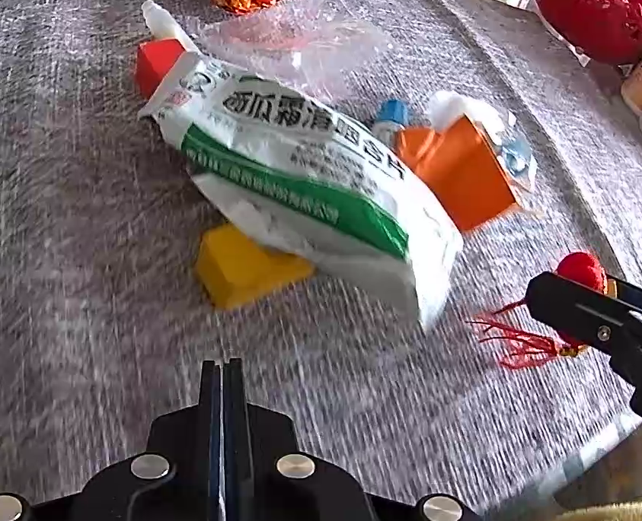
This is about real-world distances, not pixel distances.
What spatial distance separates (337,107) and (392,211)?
111 millimetres

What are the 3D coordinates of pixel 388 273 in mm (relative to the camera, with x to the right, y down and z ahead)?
(20, 4, 135)

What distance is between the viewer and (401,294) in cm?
13.5

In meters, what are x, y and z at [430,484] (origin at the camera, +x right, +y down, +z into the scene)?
(0.041, 0.076, 0.147)

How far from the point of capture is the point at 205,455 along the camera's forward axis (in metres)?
0.08

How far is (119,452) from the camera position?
0.382ft

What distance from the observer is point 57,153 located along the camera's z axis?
0.16m

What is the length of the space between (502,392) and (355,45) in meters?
0.21

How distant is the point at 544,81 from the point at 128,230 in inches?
14.76

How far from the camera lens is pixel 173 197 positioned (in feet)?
0.55

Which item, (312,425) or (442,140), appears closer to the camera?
(312,425)

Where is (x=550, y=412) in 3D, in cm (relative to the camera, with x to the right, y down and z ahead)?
(10.3, 6.5, 18.1)

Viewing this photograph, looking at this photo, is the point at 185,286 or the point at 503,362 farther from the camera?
the point at 503,362

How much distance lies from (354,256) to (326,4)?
0.23 meters

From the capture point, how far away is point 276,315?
6.25 inches

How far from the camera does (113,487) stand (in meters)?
0.06

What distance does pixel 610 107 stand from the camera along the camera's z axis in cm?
41.0

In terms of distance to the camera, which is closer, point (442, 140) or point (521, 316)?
point (442, 140)

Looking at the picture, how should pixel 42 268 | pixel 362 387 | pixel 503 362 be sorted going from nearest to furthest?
pixel 42 268 → pixel 362 387 → pixel 503 362

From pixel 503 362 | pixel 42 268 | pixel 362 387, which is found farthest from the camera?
pixel 503 362

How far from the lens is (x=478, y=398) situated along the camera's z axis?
172 mm

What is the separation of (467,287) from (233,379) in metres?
0.12

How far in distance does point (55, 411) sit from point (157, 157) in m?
0.10
